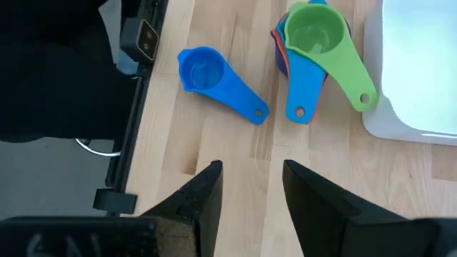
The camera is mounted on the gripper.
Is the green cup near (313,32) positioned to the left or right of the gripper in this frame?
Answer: right
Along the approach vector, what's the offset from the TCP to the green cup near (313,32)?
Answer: 0.210 m
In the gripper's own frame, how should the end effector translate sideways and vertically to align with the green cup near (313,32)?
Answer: right by 0.092 m, up by 0.069 m
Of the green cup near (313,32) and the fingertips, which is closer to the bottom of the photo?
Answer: the fingertips
